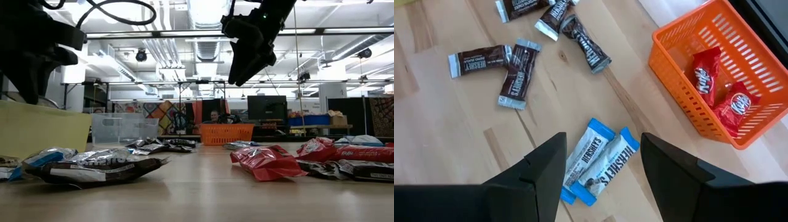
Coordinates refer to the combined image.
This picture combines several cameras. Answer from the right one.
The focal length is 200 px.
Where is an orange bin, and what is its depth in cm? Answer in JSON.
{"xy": [689, 25], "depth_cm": 25.0}
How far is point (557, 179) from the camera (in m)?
0.082
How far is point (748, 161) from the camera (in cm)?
25.6
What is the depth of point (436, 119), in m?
0.231
